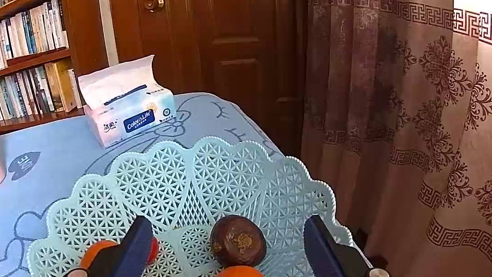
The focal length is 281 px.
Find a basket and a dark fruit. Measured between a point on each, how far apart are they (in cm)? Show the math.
Basket: at (182, 170), depth ≈ 25.6 cm
Dark fruit: at (238, 241), depth ≈ 19.0 cm
Difference in the image plane ≈ 6.7 cm
Depth difference = 25.6 − 19.0 = 6.6 cm
Straight-line distance = √(difference in the image plane² + depth difference²) = √(6.7² + 6.6²) = 9.4 cm
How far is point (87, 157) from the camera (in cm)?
35.0
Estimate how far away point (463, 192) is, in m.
0.36
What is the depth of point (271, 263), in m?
0.19
